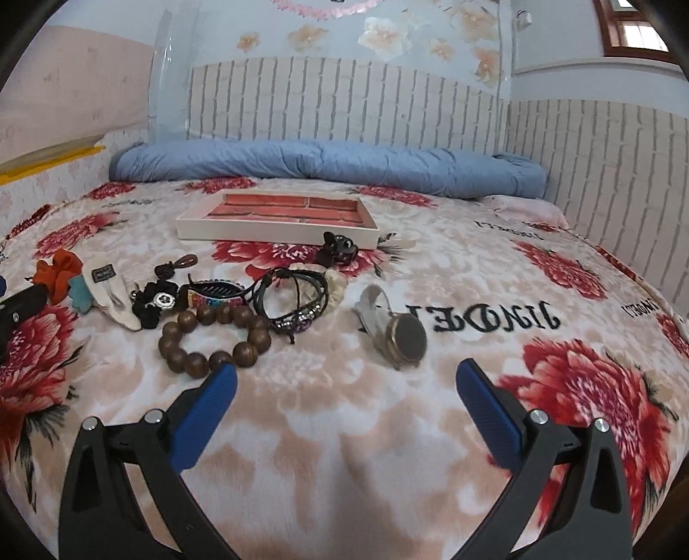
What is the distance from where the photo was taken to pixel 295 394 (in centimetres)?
16.4

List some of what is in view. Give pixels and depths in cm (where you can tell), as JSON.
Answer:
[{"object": "wooden bead bracelet", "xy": [213, 338]}, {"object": "wristwatch", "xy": [398, 330], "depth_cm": 20.9}, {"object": "beaded band", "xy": [211, 295]}, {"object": "black cord bracelets", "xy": [293, 297]}]

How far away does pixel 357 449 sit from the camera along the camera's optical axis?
0.435 feet

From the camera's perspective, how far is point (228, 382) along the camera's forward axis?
0.323 ft

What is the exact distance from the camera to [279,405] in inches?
6.07

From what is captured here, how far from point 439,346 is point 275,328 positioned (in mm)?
150

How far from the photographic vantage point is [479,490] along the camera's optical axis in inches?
4.11

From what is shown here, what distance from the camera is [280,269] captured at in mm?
256

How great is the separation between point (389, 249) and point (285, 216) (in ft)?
0.727

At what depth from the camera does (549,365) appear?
7.83 inches

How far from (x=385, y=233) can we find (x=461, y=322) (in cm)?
27.9

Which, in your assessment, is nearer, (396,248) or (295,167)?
(396,248)

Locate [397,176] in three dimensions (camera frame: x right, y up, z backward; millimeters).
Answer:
(195, 396, -923)

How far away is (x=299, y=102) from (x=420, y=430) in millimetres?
1444

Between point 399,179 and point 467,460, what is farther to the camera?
point 399,179

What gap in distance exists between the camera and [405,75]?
3.488 ft

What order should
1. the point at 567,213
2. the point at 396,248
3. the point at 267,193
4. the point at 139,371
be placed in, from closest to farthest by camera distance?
1. the point at 139,371
2. the point at 396,248
3. the point at 267,193
4. the point at 567,213

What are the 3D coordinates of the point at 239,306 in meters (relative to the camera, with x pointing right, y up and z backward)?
(-0.096, -0.022, -0.228)
